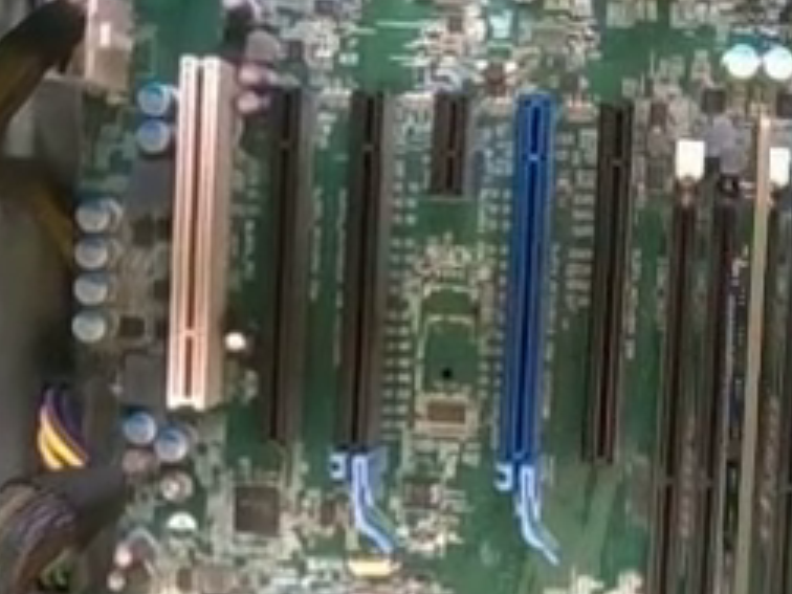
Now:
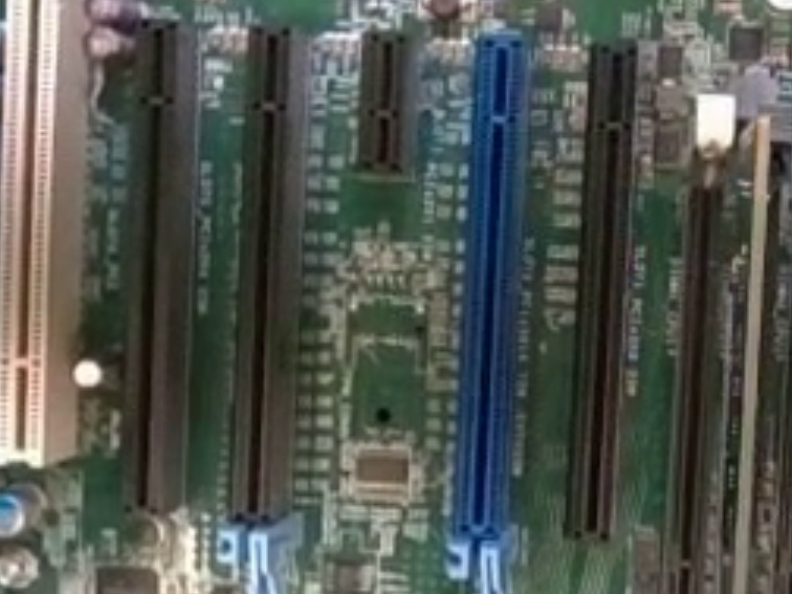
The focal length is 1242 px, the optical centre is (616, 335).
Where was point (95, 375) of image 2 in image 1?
[240, 342]
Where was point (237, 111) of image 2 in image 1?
[341, 150]
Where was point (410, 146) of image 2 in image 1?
[468, 176]
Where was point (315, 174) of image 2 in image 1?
[399, 196]
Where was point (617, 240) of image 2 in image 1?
[620, 245]
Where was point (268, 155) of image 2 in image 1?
[367, 183]
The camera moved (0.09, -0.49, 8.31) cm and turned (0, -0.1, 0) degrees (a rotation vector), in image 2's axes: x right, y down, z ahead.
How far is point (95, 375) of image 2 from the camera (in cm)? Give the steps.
Same point in image 1: (240, 342)
Lens distortion: small
Without the rotation = (240, 342) rotated by (0, 0.1, 0) degrees = (242, 342)
Shift in x = 242 - 95 = 147 px
Pixels from centre = 242 - 616 = -374 px
Depth = (focal length * move right - pixels from centre * move ahead) / shift = (1242 * 0.09 - (-374) * 8.31) / 147 = (111.78 - (-3107.94)) / 147 = 3219.72 / 147 = 21.9 cm
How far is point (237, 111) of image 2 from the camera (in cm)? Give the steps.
Same point in image 1: (341, 150)
Lens distortion: small
Without the rotation = (341, 150) rotated by (0, 0.1, 0) degrees = (343, 150)
Shift in x = 343 - 237 = 106 px
Pixels from centre = 343 - 616 = -273 px
Depth = (focal length * move right - pixels from centre * move ahead) / shift = (1242 * 0.09 - (-273) * 8.31) / 106 = (111.78 - (-2268.63)) / 106 = 2380.41 / 106 = 22.5 cm
